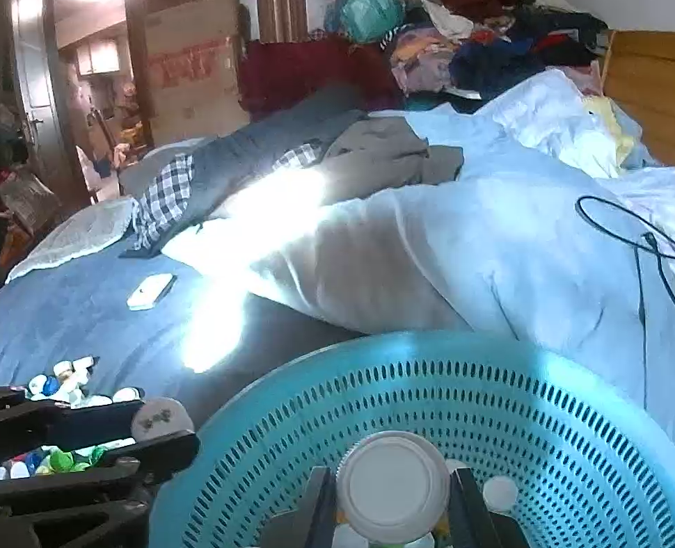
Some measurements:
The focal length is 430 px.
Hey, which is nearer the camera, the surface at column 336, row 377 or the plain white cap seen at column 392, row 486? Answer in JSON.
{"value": "plain white cap seen at column 392, row 486"}
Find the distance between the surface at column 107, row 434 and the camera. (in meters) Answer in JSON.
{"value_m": 0.168}
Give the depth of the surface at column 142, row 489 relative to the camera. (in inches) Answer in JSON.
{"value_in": 4.9}
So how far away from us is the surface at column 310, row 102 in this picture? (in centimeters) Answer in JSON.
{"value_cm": 111.7}
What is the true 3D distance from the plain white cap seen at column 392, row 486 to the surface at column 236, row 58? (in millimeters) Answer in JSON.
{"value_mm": 1857}
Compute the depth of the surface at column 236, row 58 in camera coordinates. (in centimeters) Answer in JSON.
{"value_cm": 161.6}
